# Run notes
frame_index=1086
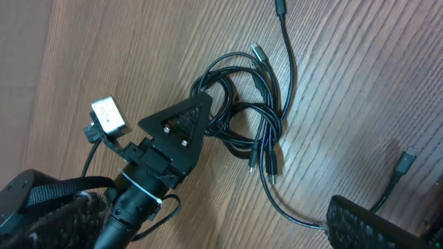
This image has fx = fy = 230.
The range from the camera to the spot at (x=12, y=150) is five hundred seventy-three millimetres.
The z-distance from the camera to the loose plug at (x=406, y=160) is two hundred twenty-five millimetres.
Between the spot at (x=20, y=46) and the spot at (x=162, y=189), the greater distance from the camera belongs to the spot at (x=20, y=46).
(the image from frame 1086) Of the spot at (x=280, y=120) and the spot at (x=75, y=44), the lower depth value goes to the spot at (x=280, y=120).
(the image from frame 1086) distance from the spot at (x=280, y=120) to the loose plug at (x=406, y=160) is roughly one hundred thirty-five millimetres
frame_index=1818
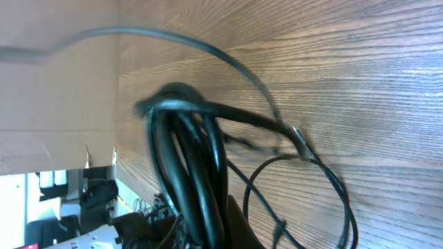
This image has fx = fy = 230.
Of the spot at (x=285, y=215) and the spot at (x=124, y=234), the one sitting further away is the spot at (x=124, y=234).
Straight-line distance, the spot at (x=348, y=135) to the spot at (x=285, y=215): one hundred fifty-two millimetres.
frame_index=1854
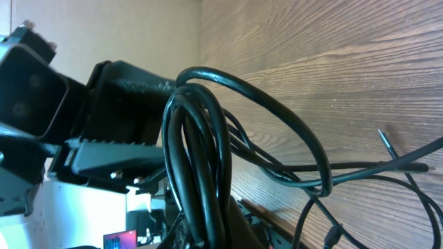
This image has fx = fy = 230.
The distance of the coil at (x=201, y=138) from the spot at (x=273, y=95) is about four hundred seventy-eight millimetres.
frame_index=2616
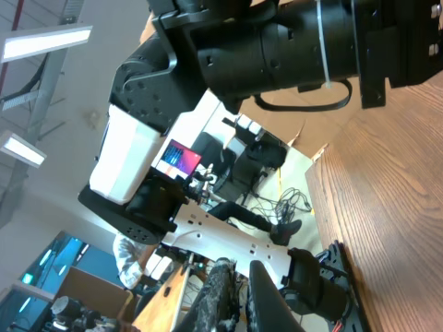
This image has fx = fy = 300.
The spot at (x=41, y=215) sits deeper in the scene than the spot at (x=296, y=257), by four thousand one hundred sixteen millimetres.
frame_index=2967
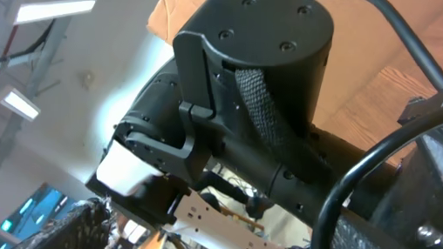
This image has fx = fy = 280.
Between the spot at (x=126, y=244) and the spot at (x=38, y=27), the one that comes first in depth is the spot at (x=126, y=244).
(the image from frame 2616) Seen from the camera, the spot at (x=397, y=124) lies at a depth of six hundred eighty millimetres.
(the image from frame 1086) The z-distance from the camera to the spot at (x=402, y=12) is two hundred thirty-one millimetres.
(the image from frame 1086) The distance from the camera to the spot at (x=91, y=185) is two hundred twelve millimetres.
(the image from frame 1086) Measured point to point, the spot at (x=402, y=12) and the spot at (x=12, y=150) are eight hundred twenty-two millimetres apart.
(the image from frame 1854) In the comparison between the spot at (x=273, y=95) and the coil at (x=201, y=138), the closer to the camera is the coil at (x=201, y=138).
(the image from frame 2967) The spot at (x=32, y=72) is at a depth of three thousand seven hundred ninety-eight millimetres.
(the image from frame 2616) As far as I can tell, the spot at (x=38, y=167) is four thousand three hundred two millimetres from the camera.
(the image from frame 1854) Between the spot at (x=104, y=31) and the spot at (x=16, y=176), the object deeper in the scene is the spot at (x=104, y=31).
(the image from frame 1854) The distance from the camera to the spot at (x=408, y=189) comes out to two hundred eighty-two millimetres.
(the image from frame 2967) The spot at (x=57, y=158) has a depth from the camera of four thousand two hundred ninety-six millimetres.
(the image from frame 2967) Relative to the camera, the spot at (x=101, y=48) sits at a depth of three thousand seven hundred one millimetres.
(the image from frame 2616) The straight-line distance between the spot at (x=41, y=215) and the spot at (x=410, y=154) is five thousand fifty-four millimetres.
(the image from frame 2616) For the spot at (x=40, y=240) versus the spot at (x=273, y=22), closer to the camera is the spot at (x=273, y=22).
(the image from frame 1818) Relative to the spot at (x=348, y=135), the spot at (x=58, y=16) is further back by five hundred seventeen millimetres.
